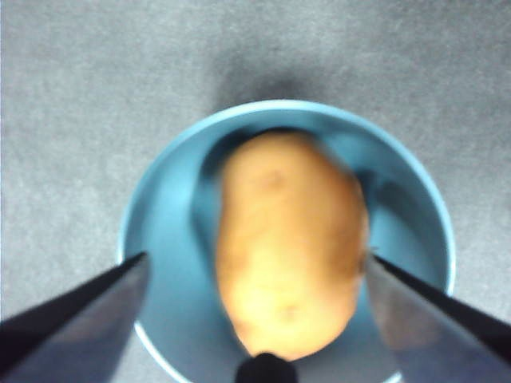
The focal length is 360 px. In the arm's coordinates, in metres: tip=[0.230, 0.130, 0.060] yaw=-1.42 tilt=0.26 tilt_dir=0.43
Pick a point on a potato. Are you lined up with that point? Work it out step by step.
Potato: pixel (289, 251)
Where the gripper would land: (261, 259)
Offset right in the image ~ 0.010 m
Offset up in the image ~ 0.007 m
Image right, in the arm's axes = (cos(yaw), sin(yaw)) = (cos(-1.42), sin(-1.42)) = (0.150, -0.989)
Image up, in the arm's axes = (-sin(yaw), cos(yaw)) = (0.989, 0.150)
Move = offset right * image right + offset up * image up = 0.010 * (0.150, -0.989) + 0.007 * (0.989, 0.150) = (0.008, -0.009) m
New position = tip + move = (0.230, 0.130) + (0.008, -0.009) = (0.238, 0.121) m
Distance to move = sqrt(0.008**2 + (-0.009)**2) = 0.012 m
Lined up (within 0.02 m)? 0.012 < 0.02, so yes
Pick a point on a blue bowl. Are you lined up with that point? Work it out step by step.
Blue bowl: pixel (172, 231)
Where the gripper would land: (261, 259)
Offset right in the image ~ -0.041 m
Offset up in the image ~ 0.004 m
Image right, in the arm's axes = (cos(yaw), sin(yaw)) = (cos(-1.42), sin(-1.42)) = (0.150, -0.989)
Image up, in the arm's axes = (-sin(yaw), cos(yaw)) = (0.989, 0.150)
Move = offset right * image right + offset up * image up = -0.041 * (0.150, -0.989) + 0.004 * (0.989, 0.150) = (-0.002, 0.041) m
New position = tip + move = (0.230, 0.130) + (-0.002, 0.041) = (0.228, 0.171) m
Distance to move = sqrt((-0.002)**2 + 0.041**2) = 0.041 m
Lined up (within 0.02 m)? 0.041 >= 0.02, so no
